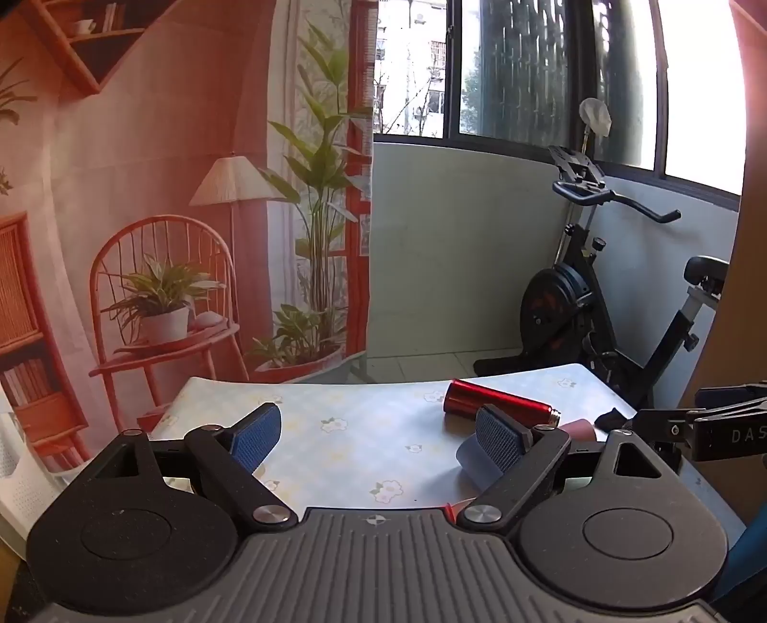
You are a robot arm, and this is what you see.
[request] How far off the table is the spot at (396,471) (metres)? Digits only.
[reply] 0.000
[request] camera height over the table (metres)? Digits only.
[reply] 0.392
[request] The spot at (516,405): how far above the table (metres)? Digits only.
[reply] 0.053
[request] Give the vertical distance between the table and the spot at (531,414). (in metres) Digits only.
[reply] 0.048
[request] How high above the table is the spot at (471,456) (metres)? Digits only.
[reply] 0.048
